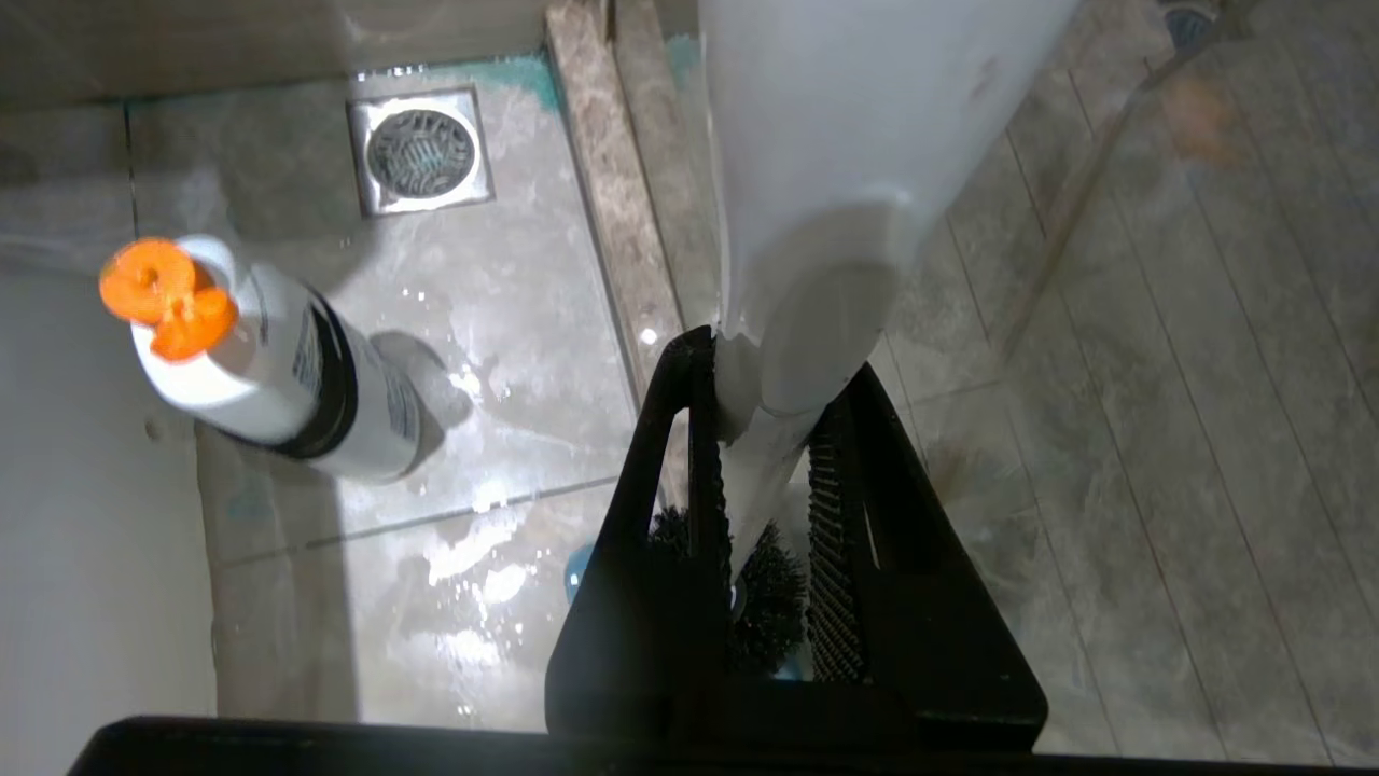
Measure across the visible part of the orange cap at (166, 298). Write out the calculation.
Actual size ≈ 2.7 cm
Opposite edges: (141, 324), (198, 267)
Apparent size = √((198 - 141)² + (324 - 267)²) = 81 px
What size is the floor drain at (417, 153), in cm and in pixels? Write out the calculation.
Actual size ≈ 8.2 cm
Opposite edges: (367, 153), (474, 153)
Apparent size = 474 - 367 = 107 px
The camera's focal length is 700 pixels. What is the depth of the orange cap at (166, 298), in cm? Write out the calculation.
Distance = focal length × actual size / apparent size = 700 × 2.7 / 81 = 23.3 cm
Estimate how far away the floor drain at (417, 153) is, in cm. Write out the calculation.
Distance = focal length × actual size / apparent size = 700 × 8.2 / 107 = 53.6 cm
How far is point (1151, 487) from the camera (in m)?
0.550
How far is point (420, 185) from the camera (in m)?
0.544
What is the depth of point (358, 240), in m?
0.529
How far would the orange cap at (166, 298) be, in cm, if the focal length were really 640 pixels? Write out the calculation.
Distance = focal length × actual size / apparent size = 640 × 2.7 / 81 = 21.3 cm
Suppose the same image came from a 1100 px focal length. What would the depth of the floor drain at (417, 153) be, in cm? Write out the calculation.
Distance = focal length × actual size / apparent size = 1100 × 8.2 / 107 = 84.3 cm
